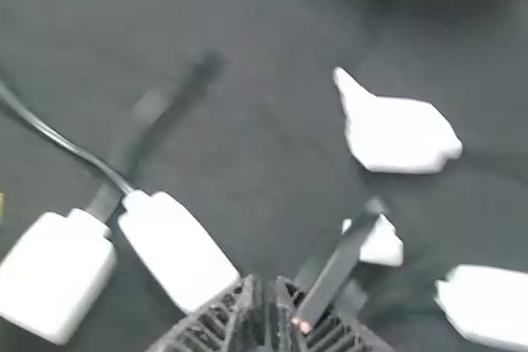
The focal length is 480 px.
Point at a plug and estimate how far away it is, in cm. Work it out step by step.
Pixel: (48, 282)
Endpoints: (17, 324), (90, 215)
Apparent span = √((90 - 17)² + (324 - 215)²) = 131 px
Physical span ≈ 5.9 cm
Depth = focal length × physical span / apparent span = 480 × 5.9 / 131 = 21.6 cm
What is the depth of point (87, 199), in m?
0.25
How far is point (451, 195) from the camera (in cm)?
28.4
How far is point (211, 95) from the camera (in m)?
0.28
